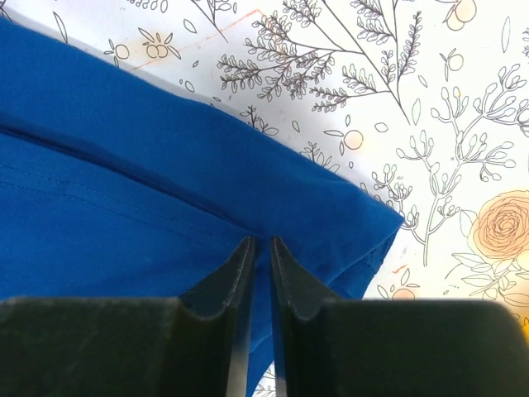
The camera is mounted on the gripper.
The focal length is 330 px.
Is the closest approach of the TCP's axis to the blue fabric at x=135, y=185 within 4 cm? No
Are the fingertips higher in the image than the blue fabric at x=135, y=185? No
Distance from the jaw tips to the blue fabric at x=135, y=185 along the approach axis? Approximately 1.7 cm
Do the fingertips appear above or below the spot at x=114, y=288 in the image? Above
